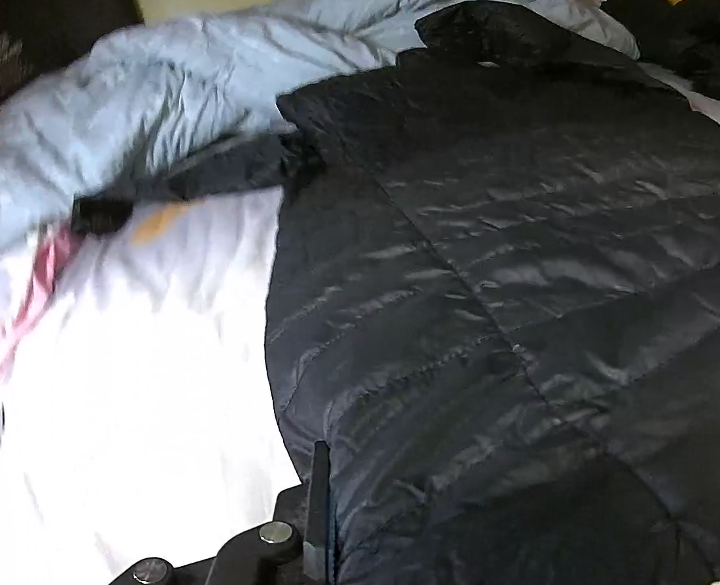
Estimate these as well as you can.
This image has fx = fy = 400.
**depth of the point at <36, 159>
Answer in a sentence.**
The point at <36, 159> is at a depth of 0.514 m.

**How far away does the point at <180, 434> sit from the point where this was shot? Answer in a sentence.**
The distance from the camera to the point at <180, 434> is 0.194 m.

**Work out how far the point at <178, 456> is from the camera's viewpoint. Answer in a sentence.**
The range from the camera to the point at <178, 456> is 0.185 m.

